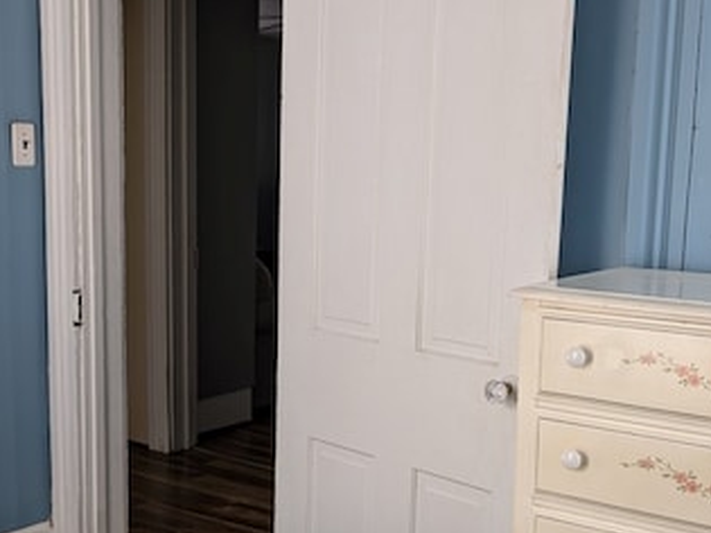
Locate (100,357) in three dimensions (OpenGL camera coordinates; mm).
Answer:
(-770, -278, -3242)

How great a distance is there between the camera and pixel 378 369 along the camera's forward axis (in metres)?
2.44

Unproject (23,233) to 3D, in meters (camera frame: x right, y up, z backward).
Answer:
(-0.97, 0.09, -3.16)

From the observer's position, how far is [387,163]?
2376 millimetres

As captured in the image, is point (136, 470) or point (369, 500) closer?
point (369, 500)

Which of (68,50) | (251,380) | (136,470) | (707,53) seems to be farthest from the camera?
(251,380)

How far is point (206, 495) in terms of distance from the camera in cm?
420

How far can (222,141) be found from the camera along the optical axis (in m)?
5.10

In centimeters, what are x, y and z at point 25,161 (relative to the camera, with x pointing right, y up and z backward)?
(-95, 30, -313)

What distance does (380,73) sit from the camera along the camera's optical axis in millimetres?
2383

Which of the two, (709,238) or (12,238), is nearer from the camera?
(709,238)

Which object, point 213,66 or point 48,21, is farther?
point 213,66

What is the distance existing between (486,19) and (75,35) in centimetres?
141

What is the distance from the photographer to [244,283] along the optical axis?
5329 millimetres

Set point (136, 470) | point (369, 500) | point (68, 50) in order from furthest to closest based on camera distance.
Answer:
1. point (136, 470)
2. point (68, 50)
3. point (369, 500)

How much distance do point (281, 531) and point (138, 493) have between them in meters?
1.67

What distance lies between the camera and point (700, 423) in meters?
1.65

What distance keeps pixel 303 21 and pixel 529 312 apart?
3.45 feet

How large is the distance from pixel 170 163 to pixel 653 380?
3293 mm

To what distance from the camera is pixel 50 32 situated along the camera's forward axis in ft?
10.2

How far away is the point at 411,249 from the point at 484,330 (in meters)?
0.25

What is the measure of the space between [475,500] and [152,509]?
2078 millimetres

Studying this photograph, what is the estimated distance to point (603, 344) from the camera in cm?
174
